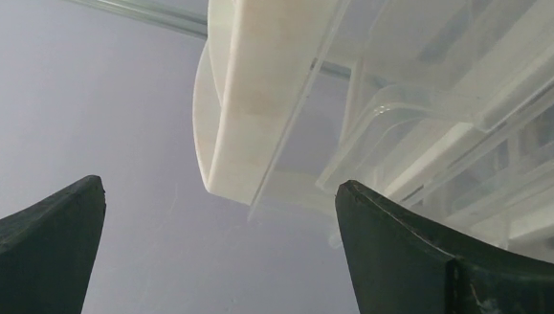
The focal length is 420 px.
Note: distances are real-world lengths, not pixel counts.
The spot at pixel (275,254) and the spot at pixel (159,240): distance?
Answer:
About 17.3 cm.
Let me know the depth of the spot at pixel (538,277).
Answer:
About 6.5 cm.
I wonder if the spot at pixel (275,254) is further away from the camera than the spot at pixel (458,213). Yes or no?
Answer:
Yes.
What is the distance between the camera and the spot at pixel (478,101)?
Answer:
About 13.7 cm.
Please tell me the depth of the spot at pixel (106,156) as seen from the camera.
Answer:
About 62.3 cm.
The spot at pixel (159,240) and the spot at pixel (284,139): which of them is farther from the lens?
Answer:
The spot at pixel (159,240).
